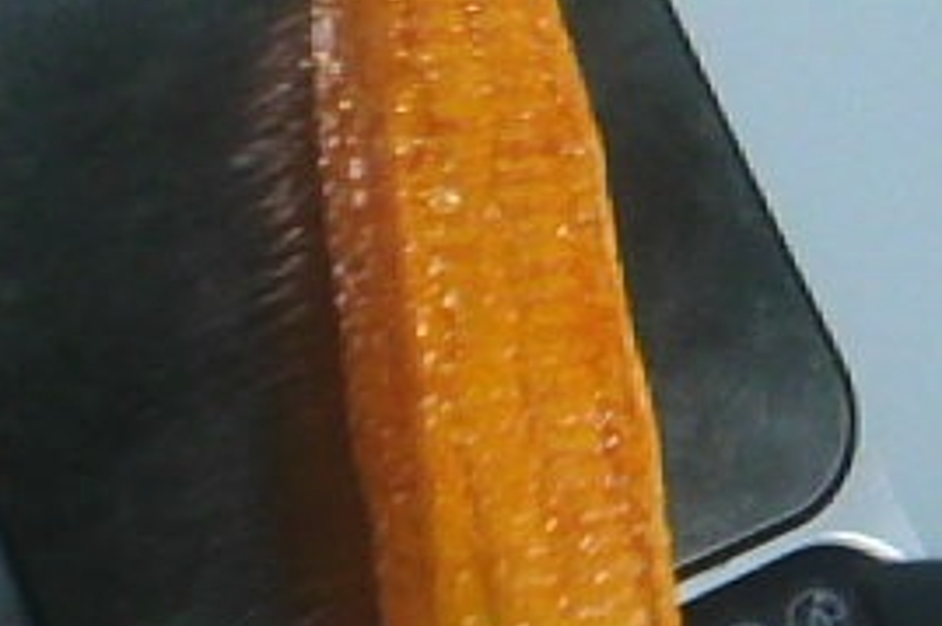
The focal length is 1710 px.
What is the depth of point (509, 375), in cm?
22.4
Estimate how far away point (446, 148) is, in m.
0.232
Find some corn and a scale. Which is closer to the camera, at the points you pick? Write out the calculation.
Corn: at (499, 396), depth ≈ 22.2 cm
Scale: at (33, 82), depth ≈ 25.5 cm
Comparison: 22.2 < 25.5
Closer to the camera: corn
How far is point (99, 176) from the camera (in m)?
0.254
